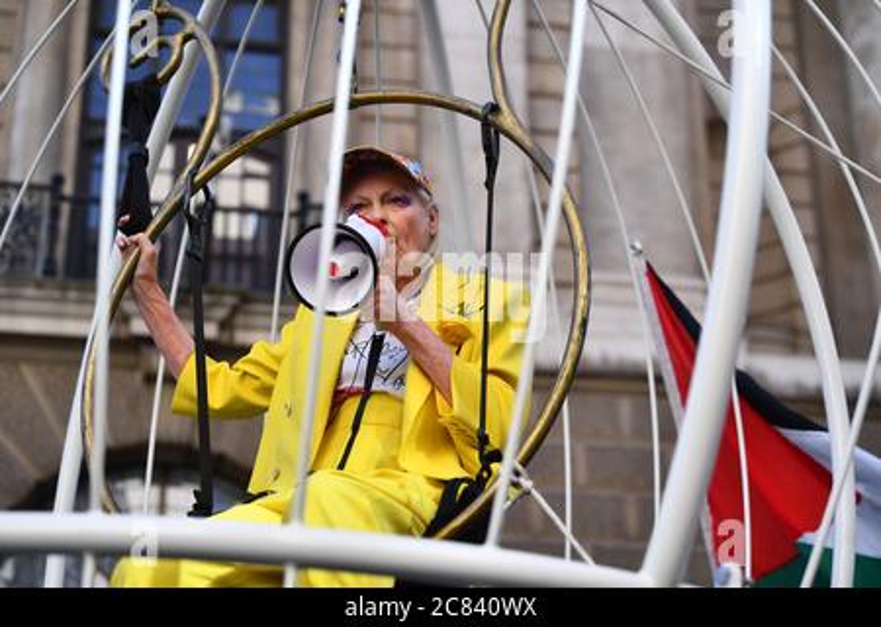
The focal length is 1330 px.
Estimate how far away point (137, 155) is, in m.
2.21
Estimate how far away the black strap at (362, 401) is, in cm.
236.7
